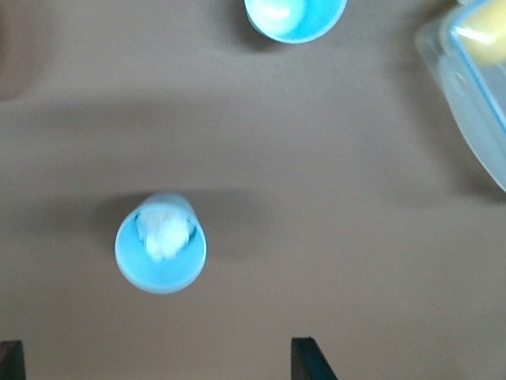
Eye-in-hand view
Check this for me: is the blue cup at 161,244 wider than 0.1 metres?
no

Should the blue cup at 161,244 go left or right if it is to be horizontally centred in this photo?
right

